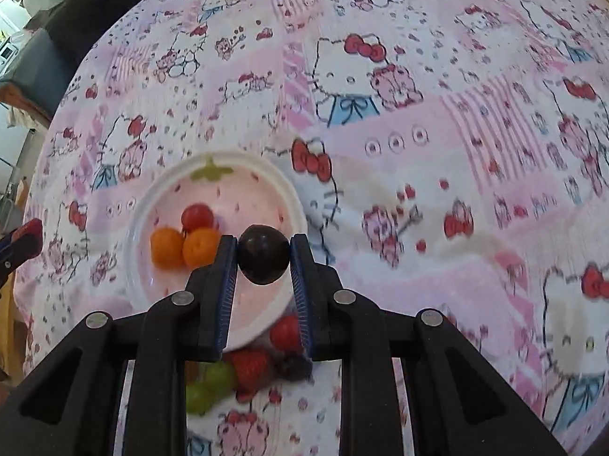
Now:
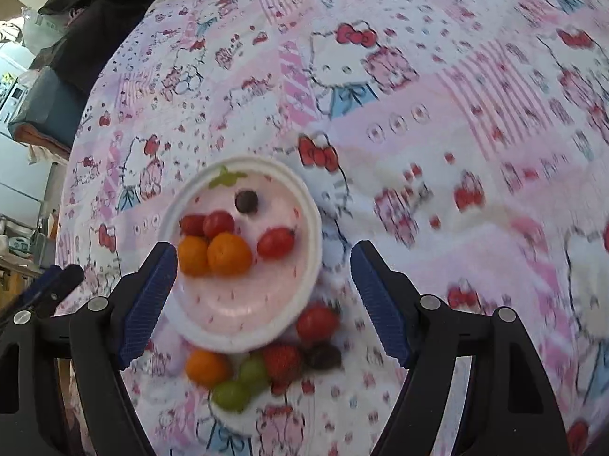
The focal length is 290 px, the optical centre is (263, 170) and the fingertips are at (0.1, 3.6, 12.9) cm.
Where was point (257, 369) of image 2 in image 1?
[224, 374]
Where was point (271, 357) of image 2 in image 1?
[241, 363]
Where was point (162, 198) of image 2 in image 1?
[141, 182]
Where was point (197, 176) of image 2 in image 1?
[181, 164]
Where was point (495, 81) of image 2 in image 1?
[498, 115]
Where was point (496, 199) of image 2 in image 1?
[484, 230]
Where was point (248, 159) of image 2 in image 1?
[236, 154]
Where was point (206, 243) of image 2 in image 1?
[182, 235]
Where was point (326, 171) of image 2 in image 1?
[317, 179]
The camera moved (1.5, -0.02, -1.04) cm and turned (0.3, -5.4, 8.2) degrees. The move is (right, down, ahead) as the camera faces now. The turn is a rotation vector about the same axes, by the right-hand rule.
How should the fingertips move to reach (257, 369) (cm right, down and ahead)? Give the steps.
Match in image 1: (224, 374)
Lens distortion: large, but it mostly cancels out here
With the camera's turn undone = (224, 374) rotated by (-0.3, 5.4, -8.2) degrees = (281, 377)
Shift in x = 281 - 257 = 24 px
Pixels from centre = 281 - 263 = 18 px
Depth = (focal length × move right - pixels from centre × move ahead) / shift = (290 × 1.5 - 18 × (-1.04)) / 24 = (435 - (-18.72)) / 24 = 453.72 / 24 = 18.9 cm
Right of the camera ≈ -0.5 cm
Down from the camera ≈ 15.7 cm
From the fingertips = (right, down, depth) - fingertips = (-0.5, 15.7, 18.9) - (0.1, 3.6, 12.9) = (-0.6, 12.1, 6.0) cm
Would closing now pinch that exact spot? no
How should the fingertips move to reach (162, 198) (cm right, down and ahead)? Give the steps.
Match in image 1: (141, 182)
Lens distortion: too large to triangulate
Depth ≈ 35.0 cm
Right of the camera ≈ -12.8 cm
Down from the camera ≈ 3.6 cm
From the fingertips = (right, down, depth) - fingertips = (-12.8, 3.6, 35.0) - (0.1, 3.6, 12.9) = (-12.9, 0.0, 22.1) cm
Would closing now pinch that exact spot? no
